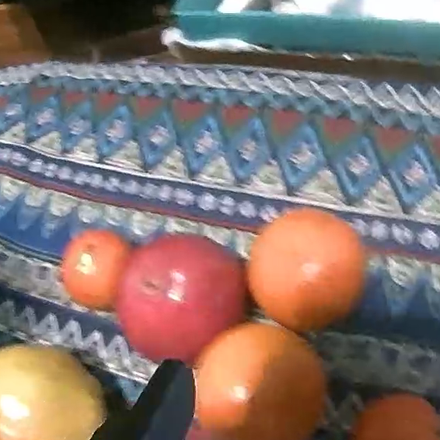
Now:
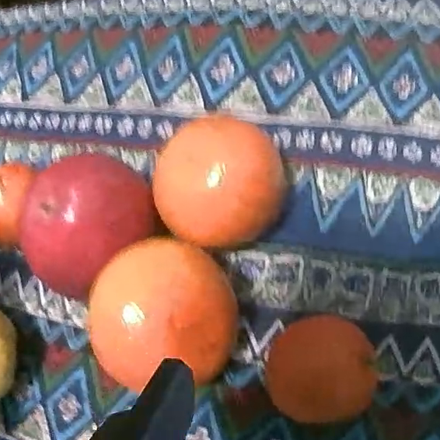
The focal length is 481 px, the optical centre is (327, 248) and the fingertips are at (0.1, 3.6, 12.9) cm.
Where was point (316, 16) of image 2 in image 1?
[389, 111]
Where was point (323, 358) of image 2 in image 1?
[402, 430]
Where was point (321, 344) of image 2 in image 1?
[401, 418]
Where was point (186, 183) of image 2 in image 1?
[285, 273]
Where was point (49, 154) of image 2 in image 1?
[129, 220]
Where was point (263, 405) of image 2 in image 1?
out of view
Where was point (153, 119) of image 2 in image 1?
[235, 197]
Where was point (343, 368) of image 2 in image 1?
[419, 438]
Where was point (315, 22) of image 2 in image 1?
[388, 118]
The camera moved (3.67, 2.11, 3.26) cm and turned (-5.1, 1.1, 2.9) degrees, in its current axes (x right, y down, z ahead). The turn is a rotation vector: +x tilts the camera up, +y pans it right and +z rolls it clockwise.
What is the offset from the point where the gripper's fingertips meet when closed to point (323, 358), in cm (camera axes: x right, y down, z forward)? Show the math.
Match in image 1: (402, 430)
Lens distortion: too large to triangulate
Depth ≈ 18.1 cm
Right of the camera = (x - centre x) * depth / focal length = (323 - 327) * 18.1 / 481 = -0.2 cm
Down from the camera = (y - centre y) * depth / focal length = (358 - 248) * 18.1 / 481 = 4.1 cm
Offset = (right, down, depth) - fingertips = (-0.2, 4.1, 18.1) - (0.1, 3.6, 12.9) = (-0.3, 0.5, 5.2) cm
Between the fingers? no
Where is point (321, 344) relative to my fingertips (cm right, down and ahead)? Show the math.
Match in image 1: (401, 418)
Lens distortion: too large to triangulate
Depth ≈ 18.4 cm
Right of the camera = (x - centre x) * depth / focal length = (321 - 327) * 18.4 / 481 = -0.2 cm
Down from the camera = (y - centre y) * depth / focal length = (344 - 248) * 18.4 / 481 = 3.7 cm
Offset = (right, down, depth) - fingertips = (-0.2, 3.7, 18.4) - (0.1, 3.6, 12.9) = (-0.3, 0.1, 5.5) cm
Between the fingers? no
